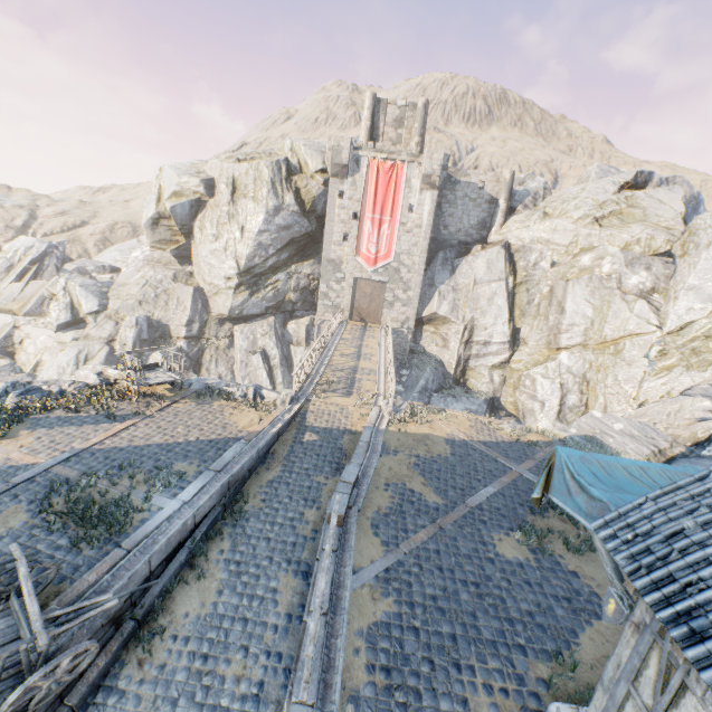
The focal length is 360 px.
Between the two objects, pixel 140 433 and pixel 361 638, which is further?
pixel 140 433

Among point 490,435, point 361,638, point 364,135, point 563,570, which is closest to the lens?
point 361,638

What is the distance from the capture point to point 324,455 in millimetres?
12884

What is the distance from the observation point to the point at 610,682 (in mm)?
4948

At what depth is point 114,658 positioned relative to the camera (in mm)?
7099

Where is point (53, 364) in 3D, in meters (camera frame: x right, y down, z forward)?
(-24.64, 0.72, 29.16)

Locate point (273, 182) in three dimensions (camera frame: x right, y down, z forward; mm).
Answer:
(-7240, -15195, 31327)

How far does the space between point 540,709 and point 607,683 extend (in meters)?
1.51

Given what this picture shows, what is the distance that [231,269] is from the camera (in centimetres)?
3188

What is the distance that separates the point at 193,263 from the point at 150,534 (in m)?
32.2

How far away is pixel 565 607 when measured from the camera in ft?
25.1

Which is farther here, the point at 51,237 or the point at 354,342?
the point at 51,237

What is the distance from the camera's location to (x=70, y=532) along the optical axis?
25.8ft

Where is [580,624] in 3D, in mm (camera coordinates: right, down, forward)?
(4598, 5484, 7319)

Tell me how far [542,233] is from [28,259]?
47891mm

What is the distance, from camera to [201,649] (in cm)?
746

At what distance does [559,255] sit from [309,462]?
27.4 metres

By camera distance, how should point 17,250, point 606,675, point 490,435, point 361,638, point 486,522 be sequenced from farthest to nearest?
1. point 17,250
2. point 490,435
3. point 486,522
4. point 361,638
5. point 606,675

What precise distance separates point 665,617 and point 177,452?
11444mm

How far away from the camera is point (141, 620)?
25.2ft

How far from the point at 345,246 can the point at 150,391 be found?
21.3 m

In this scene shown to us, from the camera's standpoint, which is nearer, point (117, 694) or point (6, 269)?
point (117, 694)

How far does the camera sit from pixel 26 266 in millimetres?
34698
